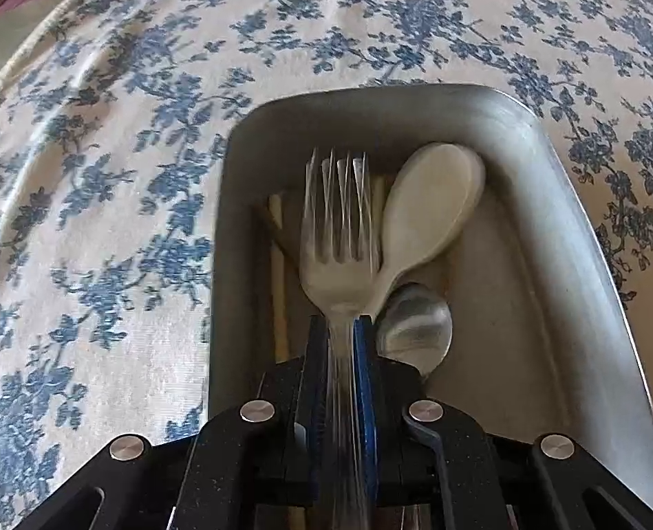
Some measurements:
- Need depth of the metal tray near (x=562, y=250) from the camera. (in cm) Roughly is fine.
- 14 centimetres
- What is the distance between the camera and the metal fork near (x=338, y=230)? (in cm) Roughly is fine.
- 15 centimetres
- Which of pixel (x=96, y=112) and pixel (x=543, y=148) is at the greater distance from the camera?
- Pixel (x=96, y=112)
